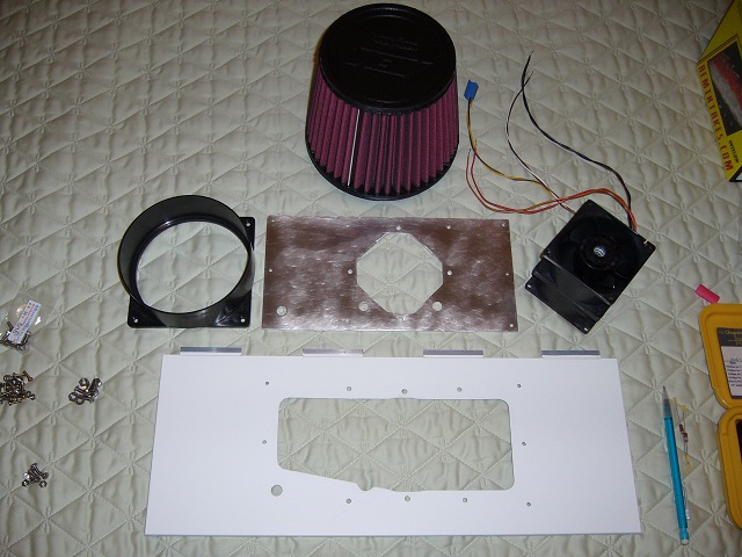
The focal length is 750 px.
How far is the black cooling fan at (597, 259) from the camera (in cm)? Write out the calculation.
Edge pixels: (621, 221), (552, 310)
Actual size across the line of sight ~ 11.2 cm
Apparent size = sqrt((621 - 552)**2 + (310 - 221)**2) = 113 px
Depth = focal length * actual size / apparent size = 750 * 11.2 / 113 = 74.3 cm
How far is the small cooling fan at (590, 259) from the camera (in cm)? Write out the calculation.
Edge pixels: (621, 221), (552, 310)
Actual size across the line of sight ~ 11.2 cm
Apparent size = sqrt((621 - 552)**2 + (310 - 221)**2) = 113 px
Depth = focal length * actual size / apparent size = 750 * 11.2 / 113 = 74.3 cm
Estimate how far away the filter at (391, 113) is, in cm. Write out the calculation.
Edge pixels: (382, 3), (382, 199)
Actual size across the line of sight ~ 20.0 cm
Apparent size = 199 - 3 = 196 px
Depth = focal length * actual size / apparent size = 750 * 20.0 / 196 = 76.5 cm
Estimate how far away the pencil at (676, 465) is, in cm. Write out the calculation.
Edge pixels: (663, 388), (685, 544)
Actual size across the line of sight ~ 14.7 cm
Apparent size = sqrt((685 - 663)**2 + (544 - 388)**2) = 158 px
Depth = focal length * actual size / apparent size = 750 * 14.7 / 158 = 69.8 cm
